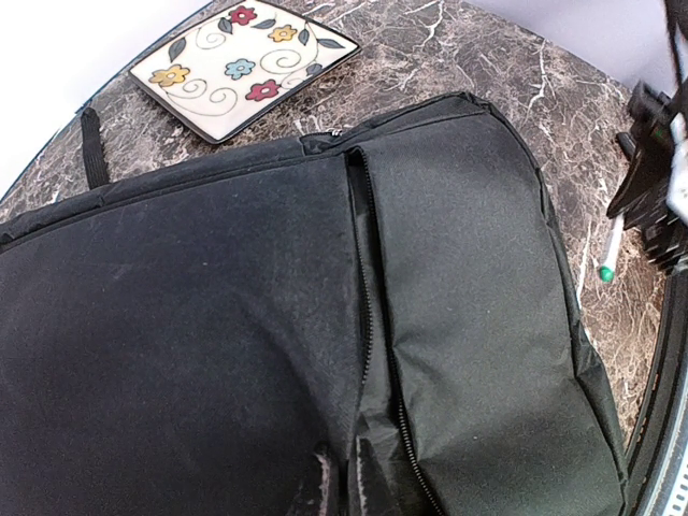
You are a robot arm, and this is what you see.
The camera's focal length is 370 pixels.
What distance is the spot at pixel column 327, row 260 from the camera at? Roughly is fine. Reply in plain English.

The camera is separated from the spot at pixel column 327, row 260 by 161 millimetres.

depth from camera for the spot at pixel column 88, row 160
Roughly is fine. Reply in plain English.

The depth of the spot at pixel column 88, row 160 is 334 millimetres.

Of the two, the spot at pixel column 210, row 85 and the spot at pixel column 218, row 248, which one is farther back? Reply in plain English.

Of the spot at pixel column 210, row 85 and the spot at pixel column 218, row 248, the one farther from the camera is the spot at pixel column 210, row 85.

